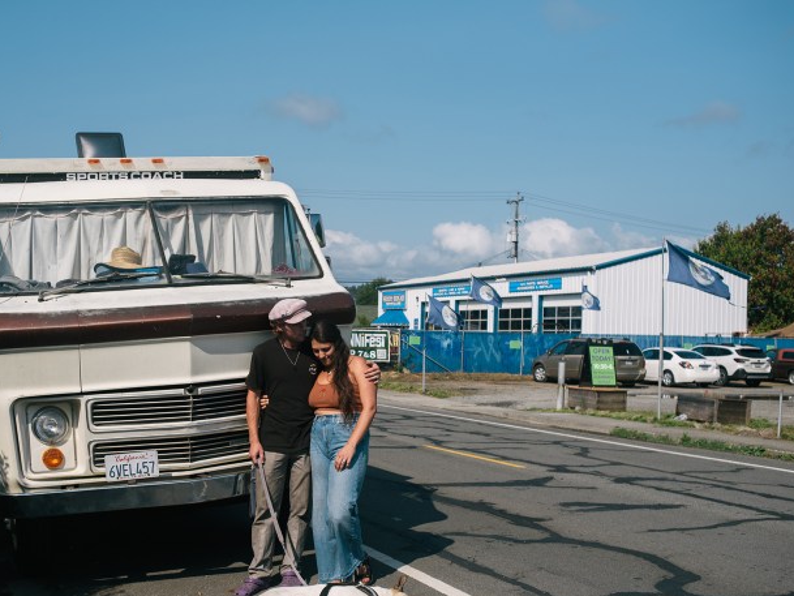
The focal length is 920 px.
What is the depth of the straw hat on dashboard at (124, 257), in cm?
692.2
